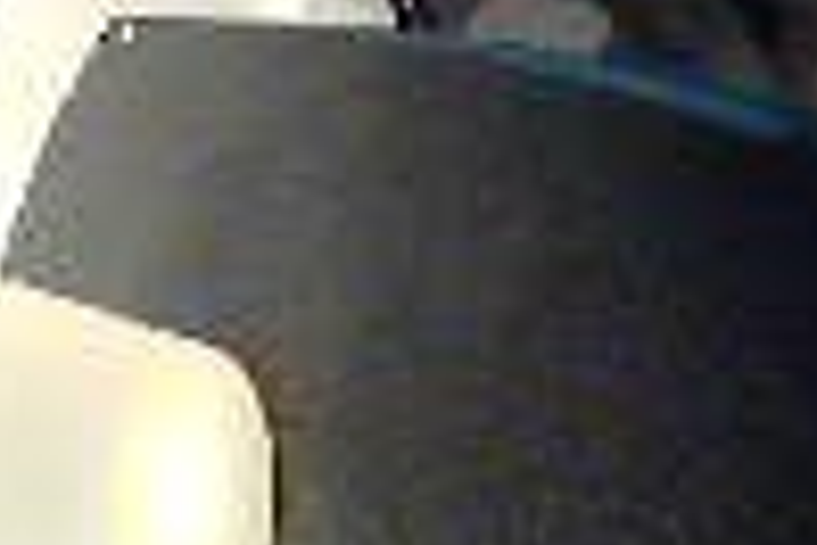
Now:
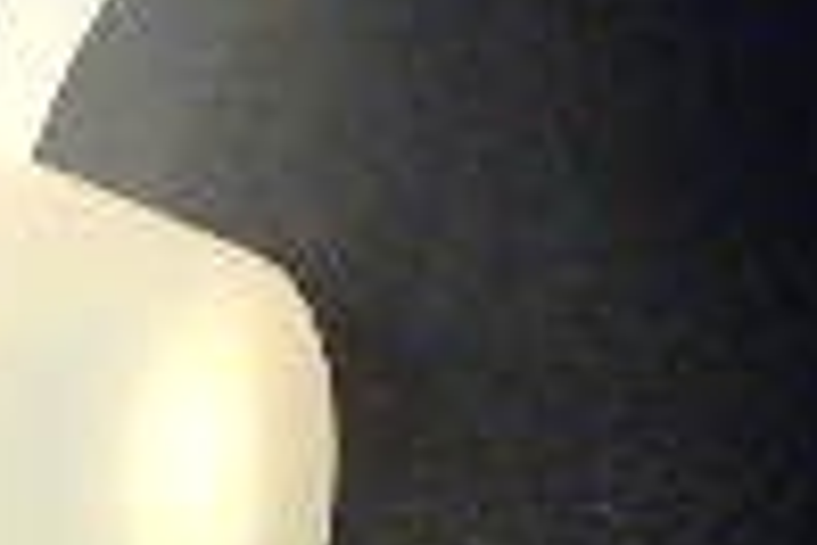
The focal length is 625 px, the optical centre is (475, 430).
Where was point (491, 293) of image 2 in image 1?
[361, 374]
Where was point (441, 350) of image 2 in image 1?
[331, 416]
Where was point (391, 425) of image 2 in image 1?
[300, 471]
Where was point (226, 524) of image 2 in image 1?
[181, 544]
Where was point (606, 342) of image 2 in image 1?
[425, 411]
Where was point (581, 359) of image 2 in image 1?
[412, 422]
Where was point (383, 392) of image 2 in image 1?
[295, 446]
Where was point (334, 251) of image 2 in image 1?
[263, 338]
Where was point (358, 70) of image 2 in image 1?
[281, 187]
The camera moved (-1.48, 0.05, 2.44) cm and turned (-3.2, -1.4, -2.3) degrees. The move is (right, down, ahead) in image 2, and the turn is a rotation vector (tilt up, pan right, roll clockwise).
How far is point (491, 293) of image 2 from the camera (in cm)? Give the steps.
Same point in image 1: (361, 374)
Lens distortion: small
Without the rotation = (361, 374) rotated by (3.2, 1.4, 2.3) degrees = (379, 335)
Shift in x = 379 − 491 = -112 px
Pixels from centre = 379 − 475 = -96 px
Depth = (focal length × move right − pixels from centre × move ahead) / shift = (625 × (-1.48) − (-96) × 2.44) / (-112) = (-925 − (-234.24)) / (-112) = -690.76 / (-112) = 6.2 cm
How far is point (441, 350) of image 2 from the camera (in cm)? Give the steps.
Same point in image 1: (331, 416)
Lens distortion: small
Without the rotation = (331, 416) rotated by (3.2, 1.4, 2.3) degrees = (348, 376)
Shift in x = 348 − 441 = -93 px
Pixels from centre = 348 − 475 = -127 px
Depth = (focal length × move right − pixels from centre × move ahead) / shift = (625 × (-1.48) − (-127) × 2.44) / (-93) = (-925 − (-309.88)) / (-93) = -615.12 / (-93) = 6.6 cm
